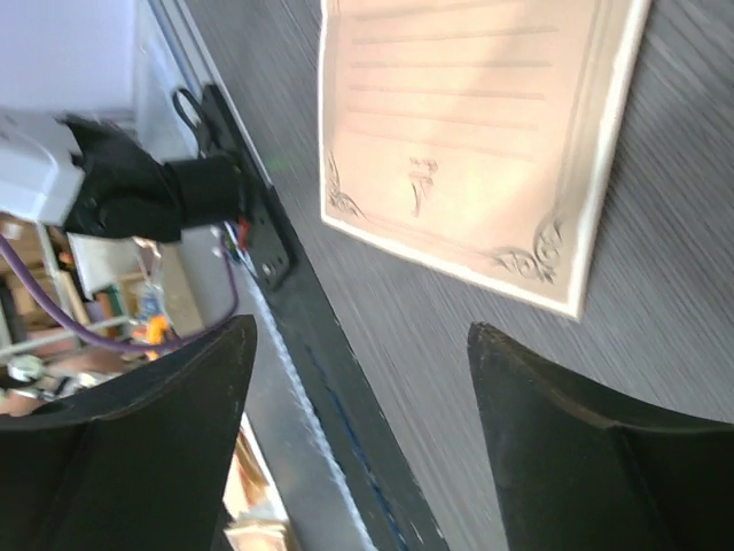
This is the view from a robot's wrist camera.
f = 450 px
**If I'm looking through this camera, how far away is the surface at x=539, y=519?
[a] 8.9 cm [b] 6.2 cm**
a

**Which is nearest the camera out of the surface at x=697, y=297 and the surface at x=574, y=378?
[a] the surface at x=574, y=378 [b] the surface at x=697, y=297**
a

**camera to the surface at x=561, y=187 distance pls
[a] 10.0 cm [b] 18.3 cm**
b

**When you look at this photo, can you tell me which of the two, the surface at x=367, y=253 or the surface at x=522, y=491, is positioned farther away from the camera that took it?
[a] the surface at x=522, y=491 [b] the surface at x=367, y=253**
b

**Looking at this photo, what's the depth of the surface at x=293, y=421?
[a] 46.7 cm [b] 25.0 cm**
a

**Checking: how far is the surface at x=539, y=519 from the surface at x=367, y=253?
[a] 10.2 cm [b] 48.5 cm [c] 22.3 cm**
c

